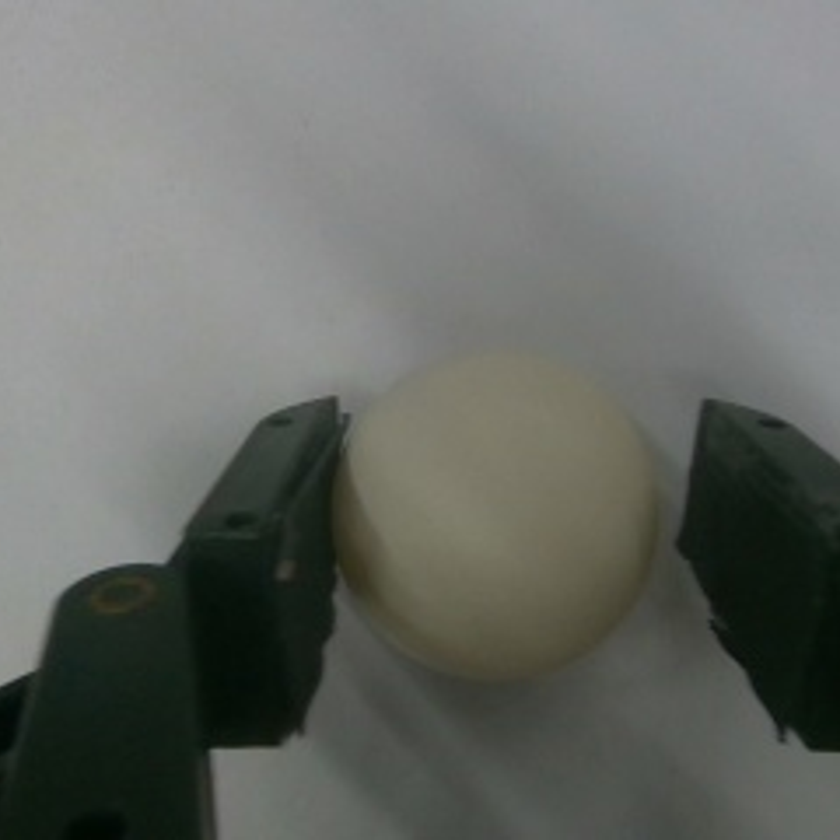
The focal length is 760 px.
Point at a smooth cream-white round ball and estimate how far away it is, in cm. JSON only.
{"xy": [495, 495], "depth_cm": 8.1}
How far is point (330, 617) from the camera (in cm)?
8.6
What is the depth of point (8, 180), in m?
0.119
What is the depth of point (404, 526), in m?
0.077
